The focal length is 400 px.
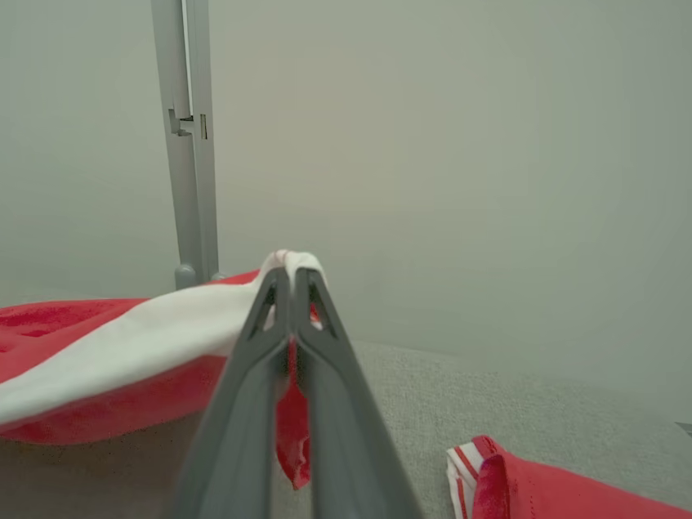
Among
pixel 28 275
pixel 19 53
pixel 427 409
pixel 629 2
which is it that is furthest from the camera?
pixel 28 275

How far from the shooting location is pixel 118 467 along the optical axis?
0.234 m

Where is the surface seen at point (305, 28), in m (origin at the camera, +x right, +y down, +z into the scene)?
(-0.048, -0.282, 0.482)

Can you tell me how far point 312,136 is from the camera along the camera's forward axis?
545mm

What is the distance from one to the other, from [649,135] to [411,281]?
1.096 feet

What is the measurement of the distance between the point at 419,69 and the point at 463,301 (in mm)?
341

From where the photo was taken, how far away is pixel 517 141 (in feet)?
1.747

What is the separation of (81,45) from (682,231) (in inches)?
33.29

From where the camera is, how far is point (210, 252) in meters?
0.654

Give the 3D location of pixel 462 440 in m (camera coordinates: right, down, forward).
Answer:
(0.080, 0.126, 0.302)

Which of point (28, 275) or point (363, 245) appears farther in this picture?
point (28, 275)

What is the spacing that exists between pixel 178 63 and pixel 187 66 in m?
0.013

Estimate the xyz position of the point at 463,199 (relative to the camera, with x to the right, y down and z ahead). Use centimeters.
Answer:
(15.7, -8.2, 57.5)

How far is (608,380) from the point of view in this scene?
70.1 centimetres

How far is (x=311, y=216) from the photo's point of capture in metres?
0.604

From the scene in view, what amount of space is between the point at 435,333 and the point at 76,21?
2.337 feet

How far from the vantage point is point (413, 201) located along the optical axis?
58.0cm

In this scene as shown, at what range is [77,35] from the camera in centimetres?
50.8

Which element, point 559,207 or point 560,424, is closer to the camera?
point 560,424

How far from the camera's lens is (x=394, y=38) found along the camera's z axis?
0.483 m

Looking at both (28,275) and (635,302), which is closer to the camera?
(635,302)

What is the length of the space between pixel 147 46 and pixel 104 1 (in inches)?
3.19

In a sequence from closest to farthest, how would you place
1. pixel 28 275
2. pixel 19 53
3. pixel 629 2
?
pixel 629 2 → pixel 19 53 → pixel 28 275
